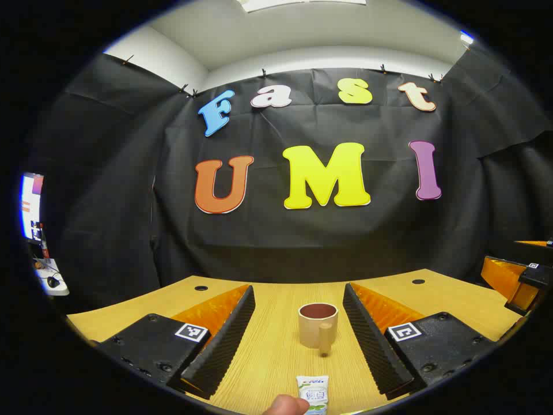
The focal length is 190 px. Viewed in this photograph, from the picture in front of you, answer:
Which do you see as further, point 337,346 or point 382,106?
point 382,106

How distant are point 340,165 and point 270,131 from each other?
35.0 centimetres

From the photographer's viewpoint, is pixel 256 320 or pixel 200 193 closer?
pixel 256 320

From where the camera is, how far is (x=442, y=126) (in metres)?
0.550

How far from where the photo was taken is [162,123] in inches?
29.47

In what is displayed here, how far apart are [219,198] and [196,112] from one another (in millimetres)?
613

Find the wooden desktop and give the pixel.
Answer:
(276, 358)

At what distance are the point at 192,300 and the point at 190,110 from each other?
1.033 meters

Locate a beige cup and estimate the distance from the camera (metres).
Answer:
[317,325], 0.241 metres

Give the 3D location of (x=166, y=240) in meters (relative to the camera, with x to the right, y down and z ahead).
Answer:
(-0.523, 0.165, 0.746)

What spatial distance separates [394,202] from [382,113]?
1.631ft

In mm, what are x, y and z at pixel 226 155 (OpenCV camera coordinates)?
(-226, -260, 769)

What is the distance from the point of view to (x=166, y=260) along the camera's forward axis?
0.737 metres

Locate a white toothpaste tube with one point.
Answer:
(313, 395)

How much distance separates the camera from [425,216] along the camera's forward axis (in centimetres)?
57.4

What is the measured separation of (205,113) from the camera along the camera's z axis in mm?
823

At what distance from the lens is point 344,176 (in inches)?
26.38

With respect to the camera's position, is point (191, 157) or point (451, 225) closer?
point (451, 225)

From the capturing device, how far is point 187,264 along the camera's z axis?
72.8cm

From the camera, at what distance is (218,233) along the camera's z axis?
719mm
